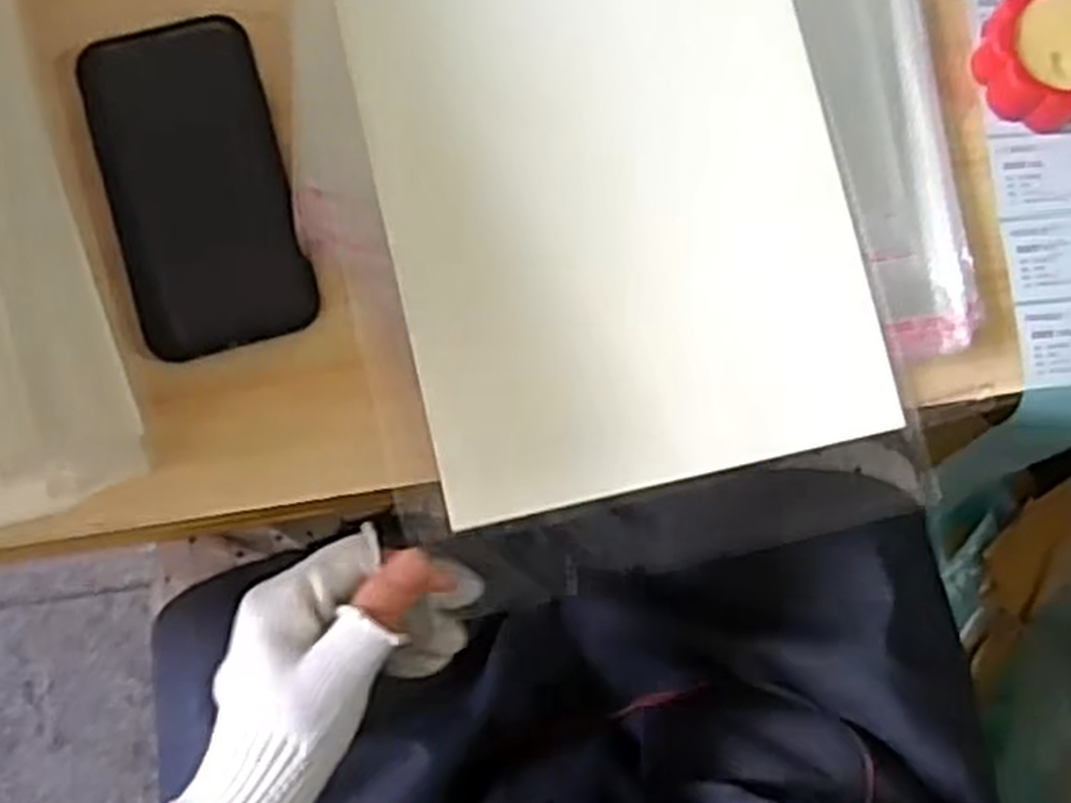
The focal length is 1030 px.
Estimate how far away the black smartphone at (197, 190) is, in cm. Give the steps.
Edge pixels: (157, 28), (238, 347)
True size across the view ≈ 14.7 cm
Size in pixels = √((238 − 157)² + (347 − 28)²) = 329 px
Distance from the camera = focal length × true size ÷ size in pixels = 1030 × 14.7 ÷ 329 = 46.0 cm
